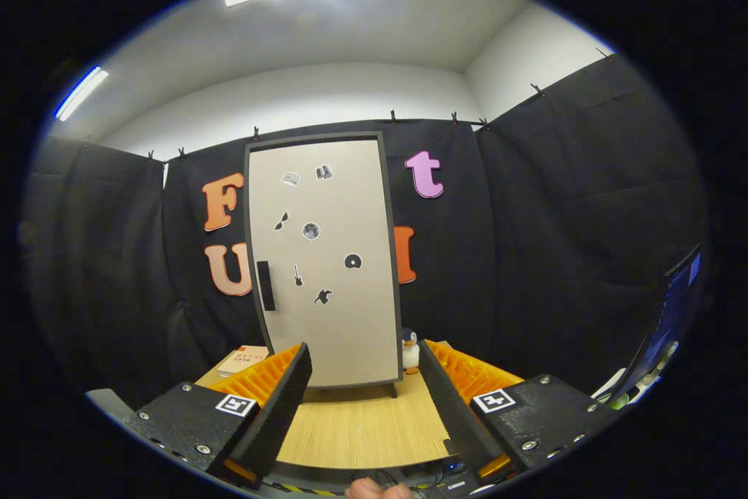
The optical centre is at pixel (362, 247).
With axes x forward, y right, z up, give the vector in metres that goes from the camera to the flat pale booklet.
(0.731, -0.458, -0.496)
Report x, y, z in metres for the dark vertical handle, relative to the camera, with axes x forward, y right, z up.
(0.469, -0.205, -0.094)
